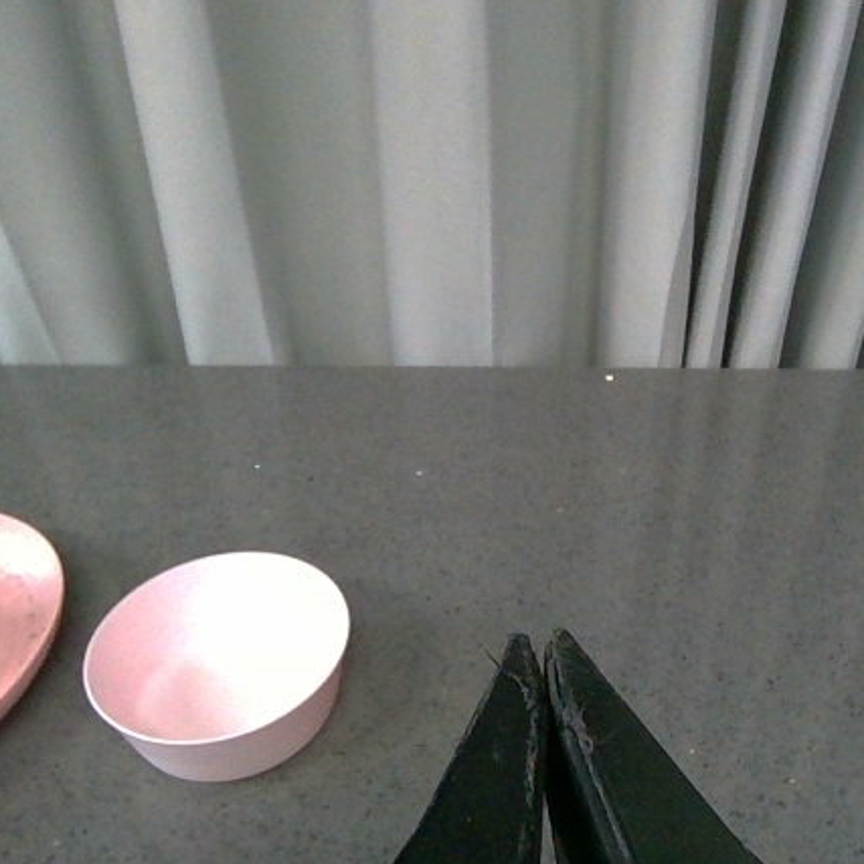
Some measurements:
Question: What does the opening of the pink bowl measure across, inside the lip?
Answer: 11.5 centimetres

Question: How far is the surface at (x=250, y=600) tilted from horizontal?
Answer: 61°

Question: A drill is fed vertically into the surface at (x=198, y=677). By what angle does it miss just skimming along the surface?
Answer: 82°

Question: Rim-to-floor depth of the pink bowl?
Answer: 3.8 centimetres

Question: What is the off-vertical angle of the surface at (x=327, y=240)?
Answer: 3°

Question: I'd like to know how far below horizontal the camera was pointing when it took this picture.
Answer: 30°

